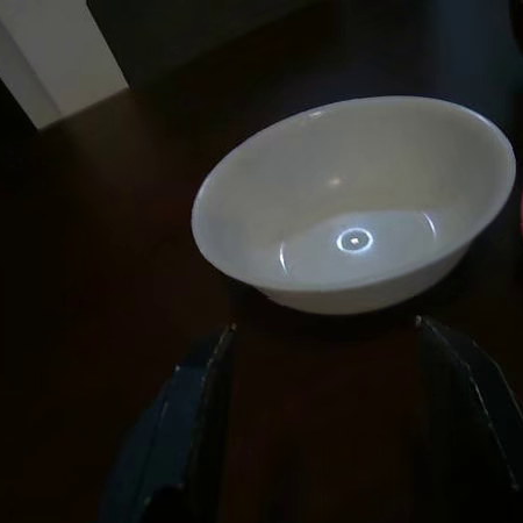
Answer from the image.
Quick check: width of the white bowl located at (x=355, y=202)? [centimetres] 14cm.
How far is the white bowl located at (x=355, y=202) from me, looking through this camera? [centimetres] 28cm.
